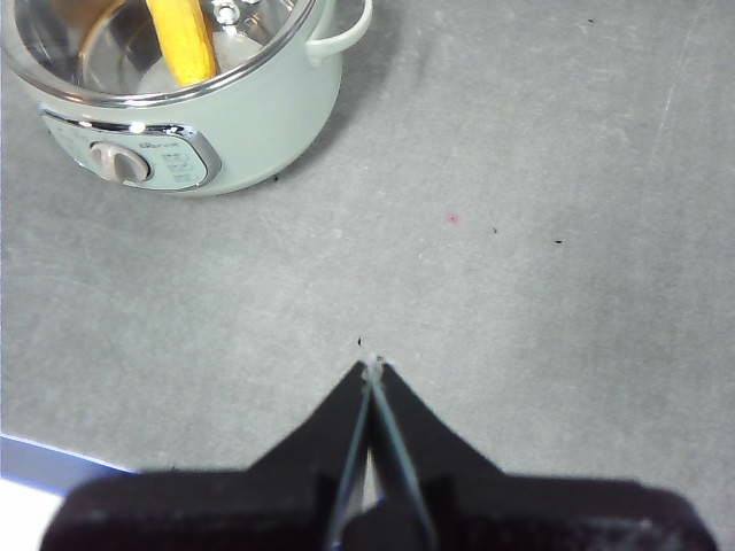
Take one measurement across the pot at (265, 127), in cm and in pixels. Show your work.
True size ≈ 21.6 cm
Edge pixels: (32, 98), (337, 98)
Size in the image = 337 - 32 = 305 px
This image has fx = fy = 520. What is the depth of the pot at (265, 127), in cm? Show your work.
Distance from the camera = focal length × true size / size in the image = 520 × 21.6 / 305 = 36.8 cm
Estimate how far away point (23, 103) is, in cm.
47.9
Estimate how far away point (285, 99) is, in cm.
37.0
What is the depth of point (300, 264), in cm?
42.8
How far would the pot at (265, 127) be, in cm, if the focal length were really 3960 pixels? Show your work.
Distance from the camera = focal length × true size / size in the image = 3960 × 21.6 / 305 = 280.4 cm
